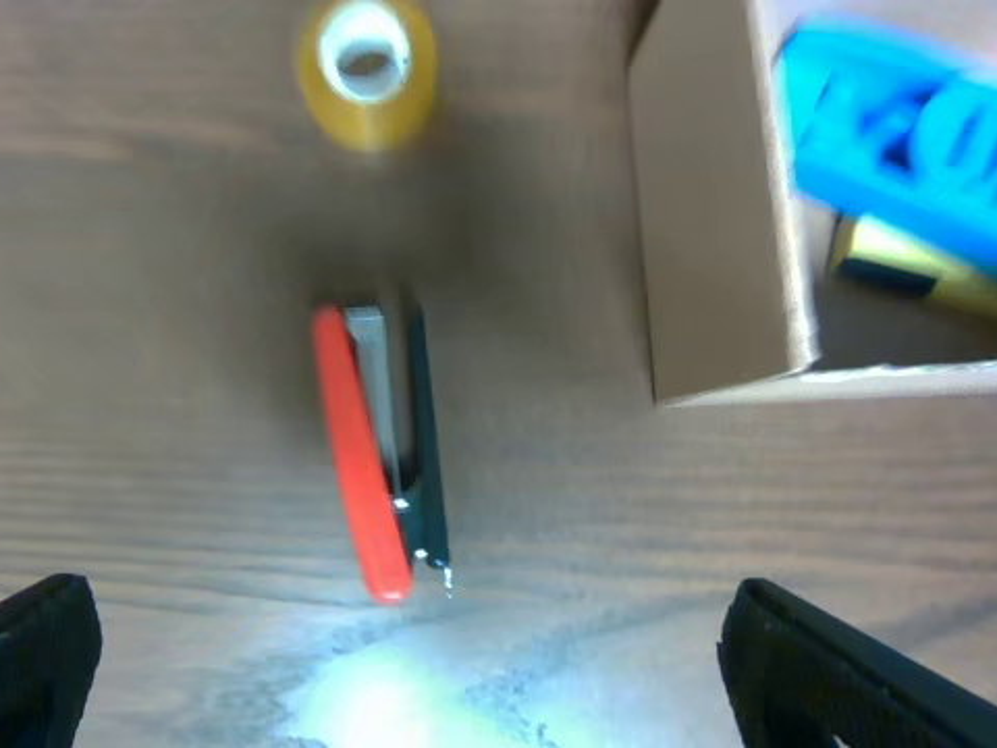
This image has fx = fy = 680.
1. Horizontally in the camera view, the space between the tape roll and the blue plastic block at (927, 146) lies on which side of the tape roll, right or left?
right
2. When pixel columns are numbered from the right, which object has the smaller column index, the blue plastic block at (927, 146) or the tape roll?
the blue plastic block
